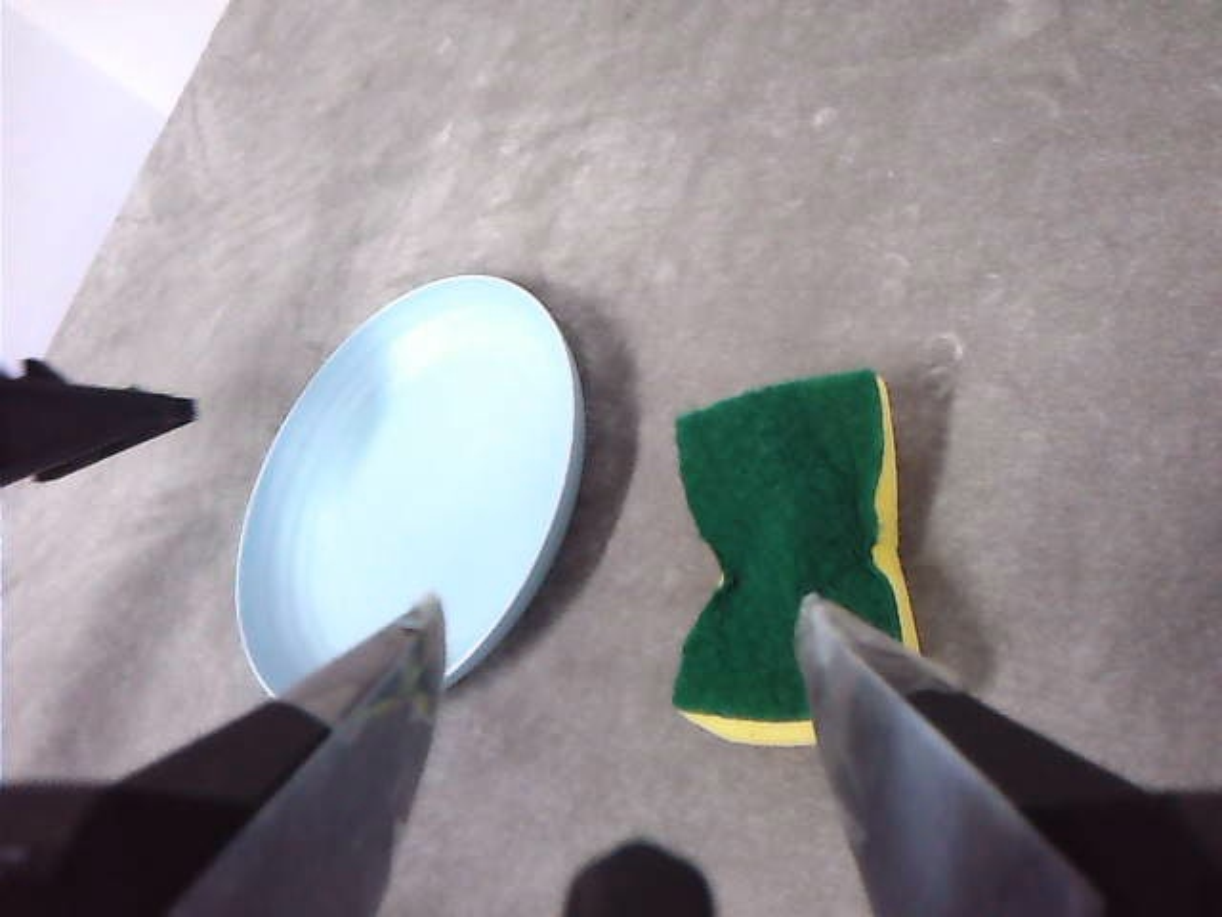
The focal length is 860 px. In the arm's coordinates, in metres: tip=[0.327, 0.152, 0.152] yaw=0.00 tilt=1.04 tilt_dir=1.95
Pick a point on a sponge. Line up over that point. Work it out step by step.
Sponge: pixel (793, 535)
Going straight down, the gripper lands at: (899, 789)
Error right in the image ~ -0.008 m
Error up in the image ~ 0.063 m
Image right, in the arm's axes = (cos(yaw), sin(yaw)) = (cos(0.00), sin(0.00)) = (1.000, 0.000)
Image up, in the arm's axes = (-sin(yaw), cos(yaw)) = (0.000, 1.000)
Move = error right * image right + error up * image up = -0.008 * (1.000, 0.000) + 0.063 * (0.000, 1.000) = (-0.008, 0.063) m
Target = tip + move = (0.327, 0.152) + (-0.008, 0.063) = (0.319, 0.215) m
Distance to move = sqrt((-0.008)**2 + 0.063**2) = 0.064 m
Lined up already (within 0.02 m)? 0.064 >= 0.02, so no
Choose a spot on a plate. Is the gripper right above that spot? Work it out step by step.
Plate: pixel (413, 478)
Going straight down, the gripper lands at: (899, 789)
Error right in the image ~ -0.200 m
Error up in the image ~ 0.155 m
Image right, in the arm's axes = (cos(yaw), sin(yaw)) = (cos(0.00), sin(0.00)) = (1.000, 0.000)
Image up, in the arm's axes = (-sin(yaw), cos(yaw)) = (0.000, 1.000)
Move = error right * image right + error up * image up = -0.200 * (1.000, 0.000) + 0.155 * (0.000, 1.000) = (-0.200, 0.155) m
Target = tip + move = (0.327, 0.152) + (-0.200, 0.155) = (0.127, 0.307) m
Distance to move = sqrt((-0.200)**2 + 0.155**2) = 0.253 m
Lined up (within 0.02 m)? 0.253 >= 0.02, so no
